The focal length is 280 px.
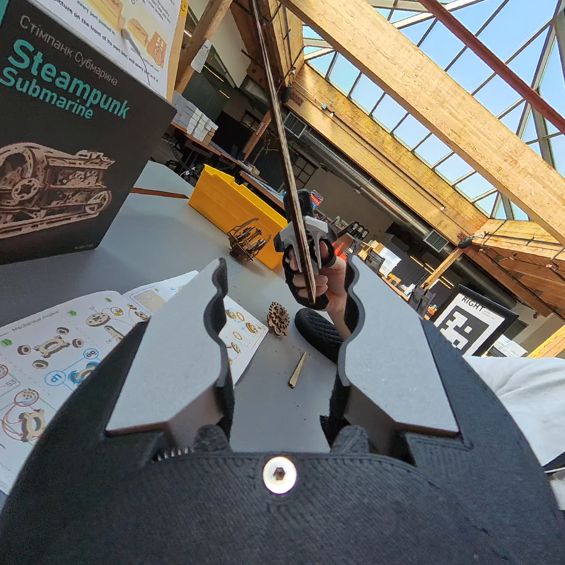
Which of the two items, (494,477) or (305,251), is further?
(305,251)

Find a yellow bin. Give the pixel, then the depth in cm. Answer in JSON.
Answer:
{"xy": [233, 209], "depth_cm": 66.3}

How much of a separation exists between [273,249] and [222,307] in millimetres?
573

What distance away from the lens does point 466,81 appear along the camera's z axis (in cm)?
459.9

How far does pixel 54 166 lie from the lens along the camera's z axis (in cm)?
19.5

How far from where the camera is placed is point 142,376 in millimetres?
74

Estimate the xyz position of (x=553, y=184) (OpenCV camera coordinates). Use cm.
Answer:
(385.5, -138.2, 386.2)

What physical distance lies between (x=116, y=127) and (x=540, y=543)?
0.291 meters

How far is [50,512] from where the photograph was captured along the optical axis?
0.050 metres

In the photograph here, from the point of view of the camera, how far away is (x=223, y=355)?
3.10 inches

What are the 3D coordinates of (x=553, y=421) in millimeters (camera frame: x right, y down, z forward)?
(324, 166, 324)

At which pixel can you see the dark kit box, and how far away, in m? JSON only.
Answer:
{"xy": [47, 131], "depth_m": 0.174}

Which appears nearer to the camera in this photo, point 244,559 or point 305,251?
point 244,559

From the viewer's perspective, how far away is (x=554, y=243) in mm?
4853

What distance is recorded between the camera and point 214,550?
1.65 inches

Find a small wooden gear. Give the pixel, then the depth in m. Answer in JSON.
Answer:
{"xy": [278, 318], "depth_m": 0.426}

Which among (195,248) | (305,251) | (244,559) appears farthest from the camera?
(195,248)

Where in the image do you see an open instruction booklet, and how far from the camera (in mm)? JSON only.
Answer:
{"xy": [47, 363], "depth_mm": 171}

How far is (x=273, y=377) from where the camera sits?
0.327 metres

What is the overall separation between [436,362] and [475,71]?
642.6 cm

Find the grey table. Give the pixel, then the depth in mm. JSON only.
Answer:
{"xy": [157, 238], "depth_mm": 427}

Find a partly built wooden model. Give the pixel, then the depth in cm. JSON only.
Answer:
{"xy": [245, 242], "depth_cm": 56.9}
